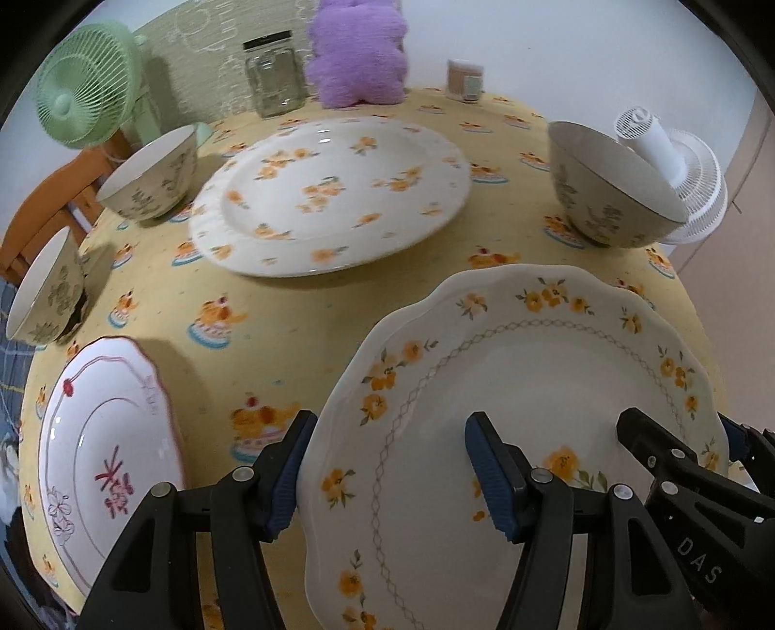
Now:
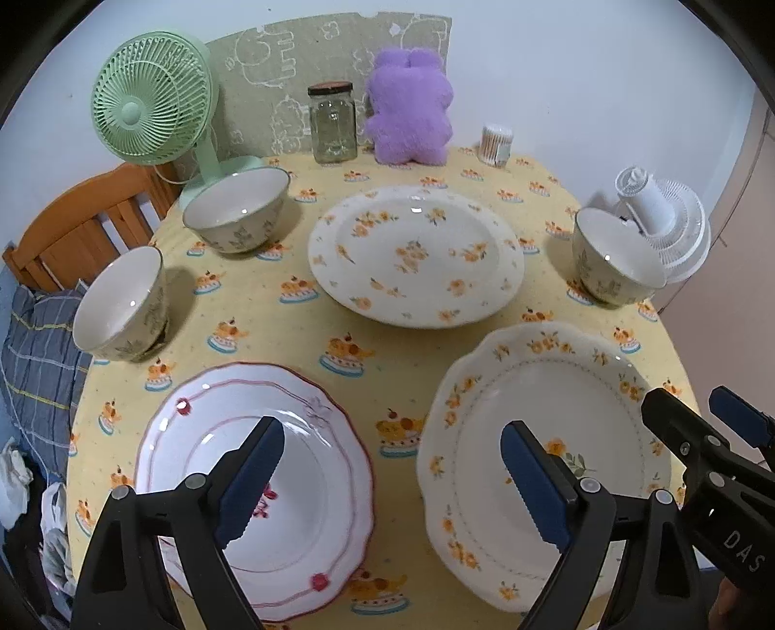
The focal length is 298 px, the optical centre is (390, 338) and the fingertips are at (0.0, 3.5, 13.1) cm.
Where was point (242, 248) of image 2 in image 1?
[149, 213]
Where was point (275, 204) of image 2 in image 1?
[172, 159]
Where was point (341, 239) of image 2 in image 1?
[236, 185]
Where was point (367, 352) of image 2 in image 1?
[238, 315]
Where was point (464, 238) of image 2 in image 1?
[394, 165]
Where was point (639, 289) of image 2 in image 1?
[649, 219]
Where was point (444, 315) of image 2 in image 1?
[320, 255]
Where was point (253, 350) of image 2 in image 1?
[138, 322]
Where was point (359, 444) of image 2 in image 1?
[173, 435]
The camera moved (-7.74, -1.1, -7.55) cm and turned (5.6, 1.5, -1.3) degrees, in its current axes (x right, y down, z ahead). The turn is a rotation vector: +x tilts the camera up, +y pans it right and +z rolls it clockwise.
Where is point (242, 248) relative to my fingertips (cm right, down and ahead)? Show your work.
In image 1: (149, 213)
Lens distortion: too large to triangulate
Depth by eye: about 27.2 cm
Right of the camera: about -15.3 cm
Down from the camera: about -9.3 cm
Offset = (right, down, depth) - fingertips = (-15.3, -9.3, 27.2) - (0.0, 3.5, 13.1) = (-15.3, -12.8, 14.1) cm
Would the fingertips close on that exact spot? no
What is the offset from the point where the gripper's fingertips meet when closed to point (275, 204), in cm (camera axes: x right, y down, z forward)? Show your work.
In image 1: (172, 159)
Lens distortion: too large to triangulate
Depth by eye: about 25.5 cm
Right of the camera: about -11.2 cm
Down from the camera: about -13.1 cm
Offset = (right, down, depth) - fingertips = (-11.2, -13.1, 25.5) - (0.0, 3.5, 13.1) = (-11.2, -16.6, 12.4) cm
Would the fingertips close on that exact spot? no
